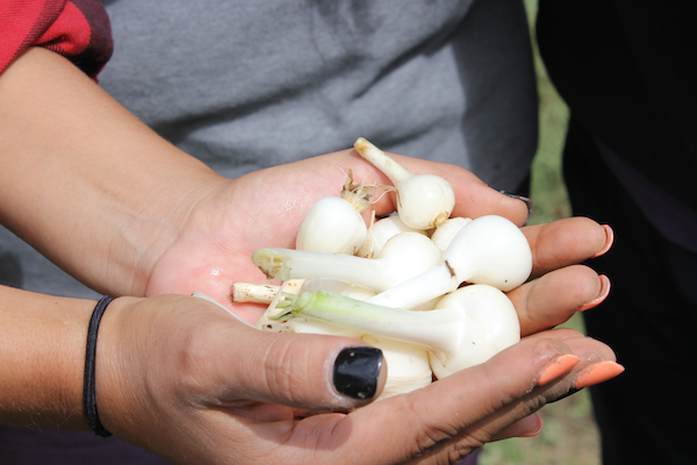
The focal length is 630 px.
Estimate the distance from the camera to the black bracelet. Give it in cm. Answer in JSON.
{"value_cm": 24.0}

